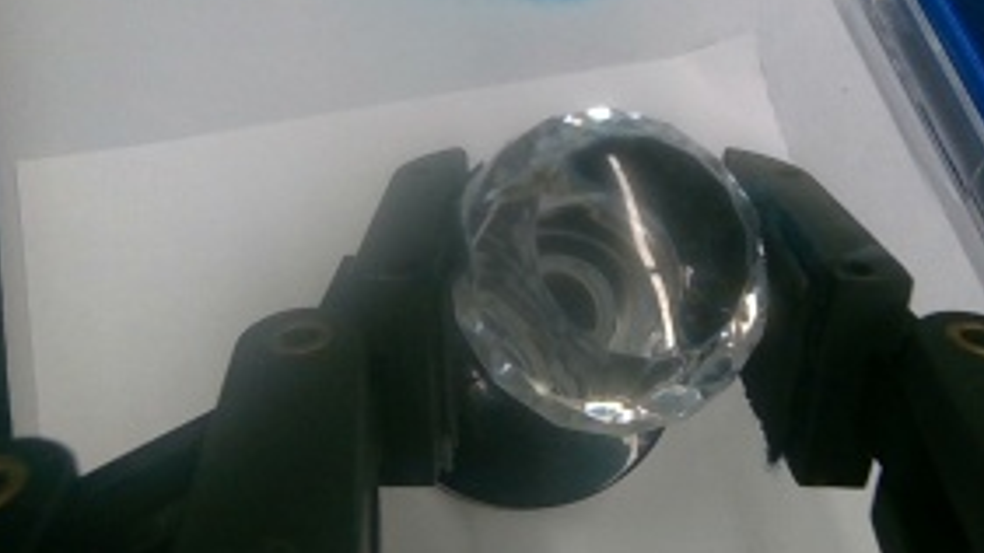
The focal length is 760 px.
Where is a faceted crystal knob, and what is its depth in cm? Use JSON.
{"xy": [611, 292], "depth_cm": 8.7}
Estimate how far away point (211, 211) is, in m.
0.136
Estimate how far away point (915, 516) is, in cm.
6.8
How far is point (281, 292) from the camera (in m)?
0.133
